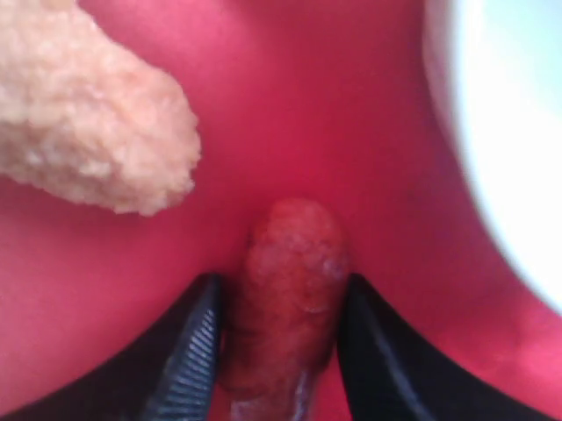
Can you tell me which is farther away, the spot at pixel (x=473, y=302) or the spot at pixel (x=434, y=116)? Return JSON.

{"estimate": "spot at pixel (x=473, y=302)"}

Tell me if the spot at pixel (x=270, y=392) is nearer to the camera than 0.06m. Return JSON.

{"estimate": false}

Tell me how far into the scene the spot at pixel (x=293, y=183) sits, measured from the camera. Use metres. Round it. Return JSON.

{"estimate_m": 0.11}

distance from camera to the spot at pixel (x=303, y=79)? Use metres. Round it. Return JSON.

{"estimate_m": 0.10}

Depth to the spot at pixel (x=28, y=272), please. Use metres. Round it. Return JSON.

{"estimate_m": 0.11}

